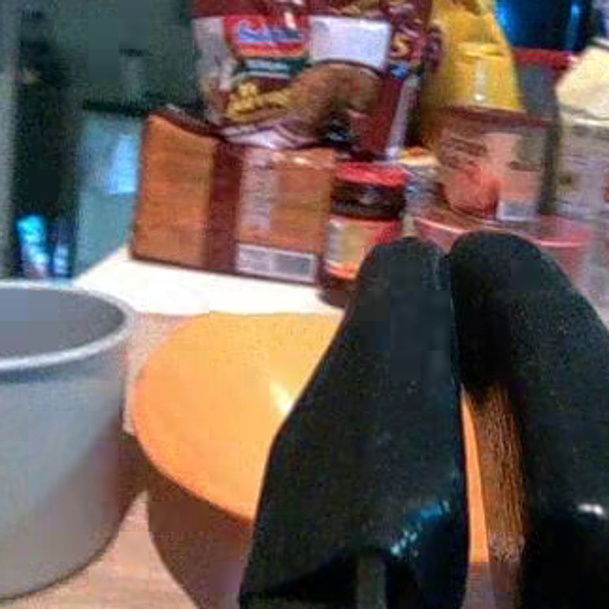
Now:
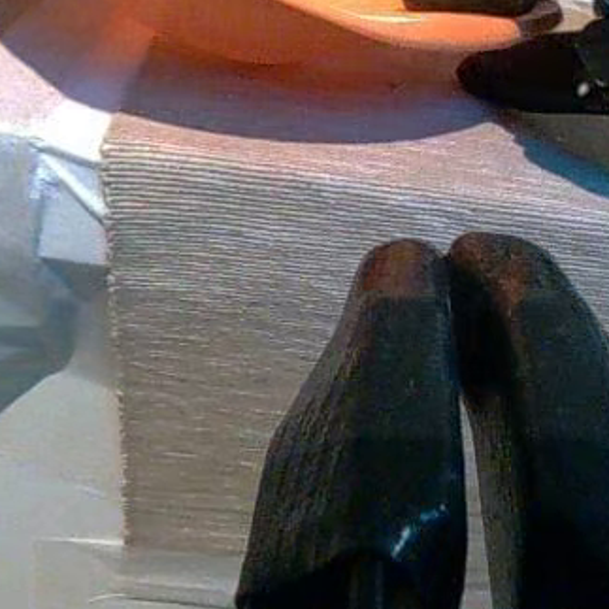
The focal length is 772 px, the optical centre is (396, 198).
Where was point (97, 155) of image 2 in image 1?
out of view
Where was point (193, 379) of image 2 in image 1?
out of view
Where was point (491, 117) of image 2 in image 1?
hidden
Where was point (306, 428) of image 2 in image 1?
on the gripper
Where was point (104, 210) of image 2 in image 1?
out of view
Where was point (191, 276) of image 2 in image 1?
out of view
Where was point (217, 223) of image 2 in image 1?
out of view
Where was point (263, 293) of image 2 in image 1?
out of view
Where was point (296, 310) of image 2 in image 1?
out of view
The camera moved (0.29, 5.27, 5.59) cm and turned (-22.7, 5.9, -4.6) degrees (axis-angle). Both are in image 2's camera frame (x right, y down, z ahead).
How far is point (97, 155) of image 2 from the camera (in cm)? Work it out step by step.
Same point in image 1: out of view, so can't triangulate
Depth by eye ≈ 17.7 cm
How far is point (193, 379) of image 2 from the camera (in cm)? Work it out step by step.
Same point in image 1: out of view, so can't triangulate
Depth by eye ≈ 22.3 cm
